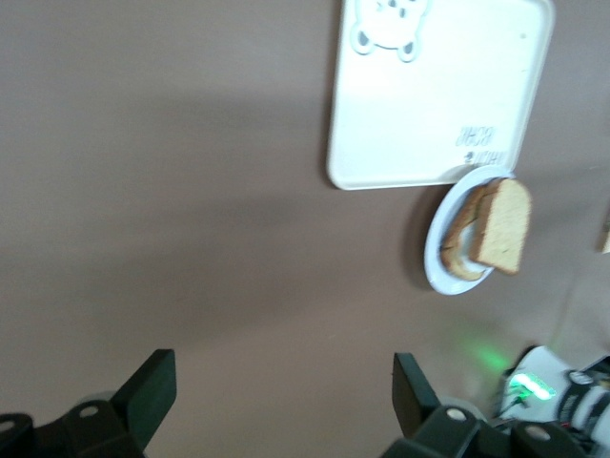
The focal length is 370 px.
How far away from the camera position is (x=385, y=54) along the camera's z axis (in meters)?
0.434

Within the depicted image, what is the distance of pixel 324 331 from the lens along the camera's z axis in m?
0.536

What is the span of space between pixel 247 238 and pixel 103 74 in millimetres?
207

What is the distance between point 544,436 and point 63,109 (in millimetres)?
364

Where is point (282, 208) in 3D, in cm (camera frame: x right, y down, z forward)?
(-3.0, -2.9, 43.4)

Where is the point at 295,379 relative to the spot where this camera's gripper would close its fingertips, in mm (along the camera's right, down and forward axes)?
(-7, 151, 375)

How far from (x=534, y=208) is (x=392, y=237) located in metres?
0.377

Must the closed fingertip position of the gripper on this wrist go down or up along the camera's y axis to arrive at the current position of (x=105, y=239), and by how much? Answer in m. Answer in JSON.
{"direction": "up", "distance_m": 0.057}

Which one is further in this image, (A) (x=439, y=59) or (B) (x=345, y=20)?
(A) (x=439, y=59)

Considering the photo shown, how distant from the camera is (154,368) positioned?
0.131m

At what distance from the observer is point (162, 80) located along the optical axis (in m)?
0.328

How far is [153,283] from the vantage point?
38.4 centimetres

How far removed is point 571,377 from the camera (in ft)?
2.866

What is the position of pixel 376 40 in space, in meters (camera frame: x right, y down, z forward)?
(0.079, -0.221, 0.422)

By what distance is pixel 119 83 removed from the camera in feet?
1.023

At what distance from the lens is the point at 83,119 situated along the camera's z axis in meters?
0.307

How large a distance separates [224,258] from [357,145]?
0.689 feet

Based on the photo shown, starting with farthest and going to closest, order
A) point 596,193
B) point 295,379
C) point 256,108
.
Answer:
point 596,193, point 295,379, point 256,108

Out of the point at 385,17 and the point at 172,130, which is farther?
the point at 385,17

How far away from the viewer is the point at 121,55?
30.6cm

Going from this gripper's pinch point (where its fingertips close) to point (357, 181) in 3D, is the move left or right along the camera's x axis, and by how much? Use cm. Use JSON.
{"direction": "right", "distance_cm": 7.4}

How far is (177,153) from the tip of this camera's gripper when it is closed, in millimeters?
262

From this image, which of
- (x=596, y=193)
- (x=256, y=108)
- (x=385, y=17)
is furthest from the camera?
(x=596, y=193)

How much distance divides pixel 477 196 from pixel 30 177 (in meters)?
0.561

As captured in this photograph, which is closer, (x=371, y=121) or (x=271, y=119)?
(x=271, y=119)

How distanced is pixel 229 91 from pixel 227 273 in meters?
0.196

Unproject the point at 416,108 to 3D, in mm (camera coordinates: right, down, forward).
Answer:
(144, -165, 486)
